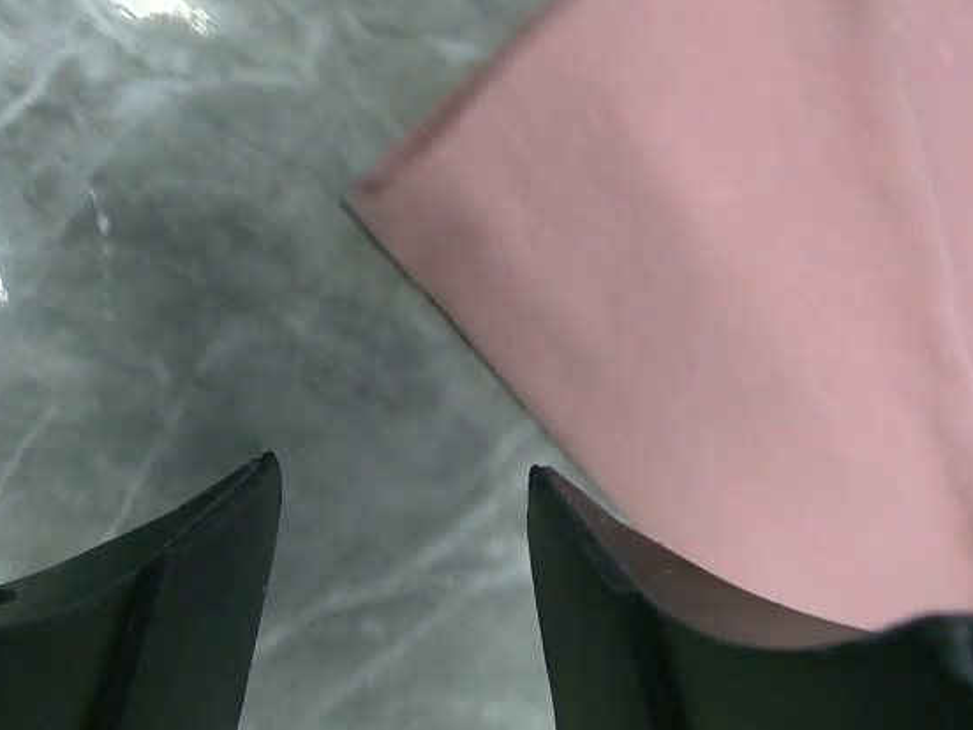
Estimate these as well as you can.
Q: What's the forward offset of the marble from the fingertips along the tool axis?
A: 0.017 m
Q: how far ahead of the gripper tips is the pink fabric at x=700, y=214 along its axis
A: 0.064 m
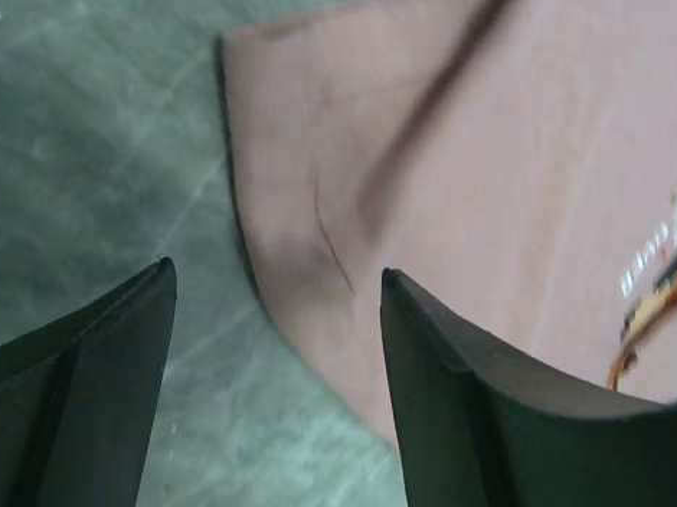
Q: What's the forward offset of the pink fabric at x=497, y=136 from the fingertips along the tool axis?
A: 0.084 m
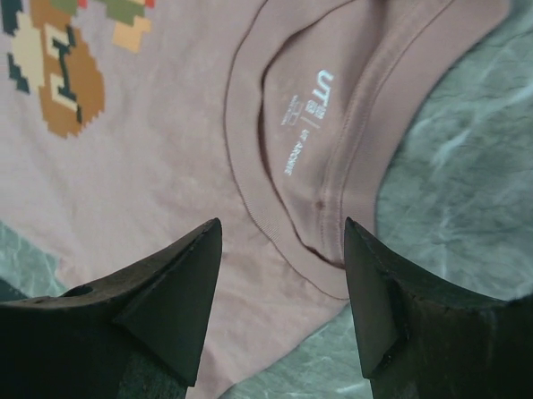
Q: What's the forward offset of the t-shirt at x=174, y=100 from the fingertips along the tool axis?
A: 0.089 m
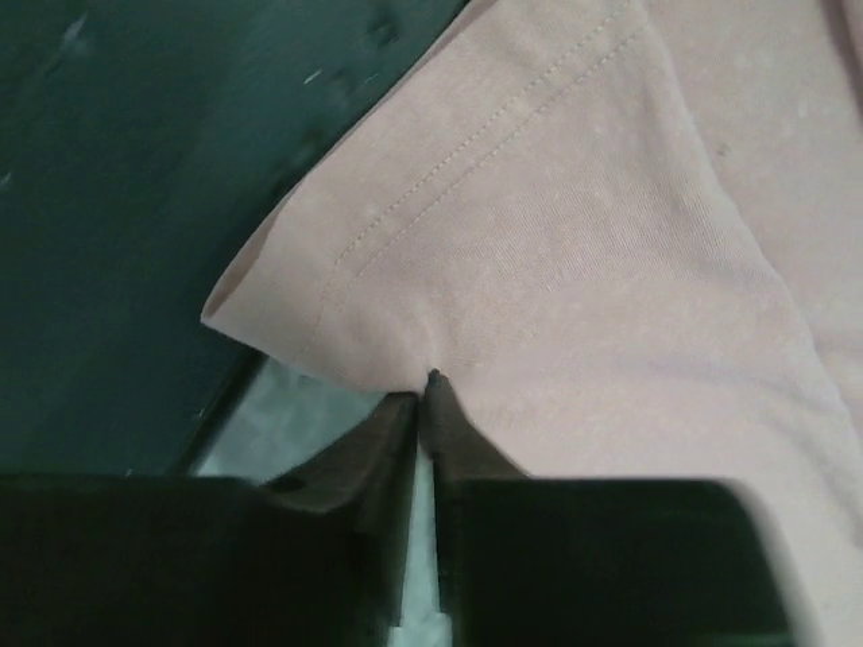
Q: What's the forward offset of the fabric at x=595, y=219 from the fingertips along the tool axis?
A: 0.042 m
